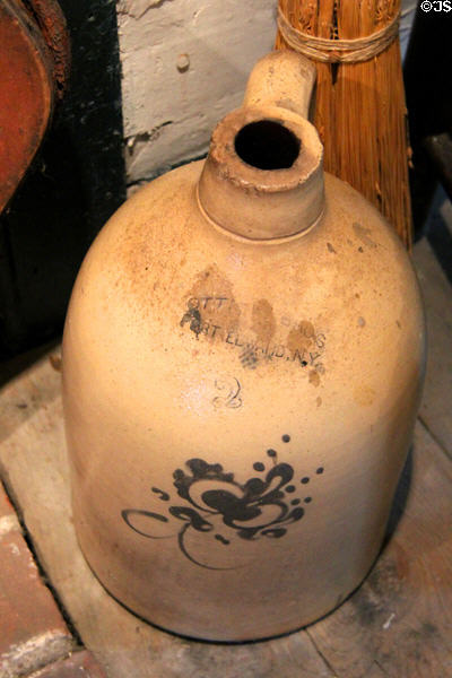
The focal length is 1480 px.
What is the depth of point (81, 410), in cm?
96.1
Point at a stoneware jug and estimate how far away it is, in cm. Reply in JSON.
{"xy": [240, 377], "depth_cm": 89.3}
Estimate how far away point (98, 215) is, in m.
1.226
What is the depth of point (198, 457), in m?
0.911
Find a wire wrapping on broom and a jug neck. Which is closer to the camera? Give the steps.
Wire wrapping on broom: pixel (339, 44), depth ≈ 103.5 cm
Jug neck: pixel (263, 174), depth ≈ 86.3 cm
Comparison: 86.3 < 103.5
Closer to the camera: jug neck
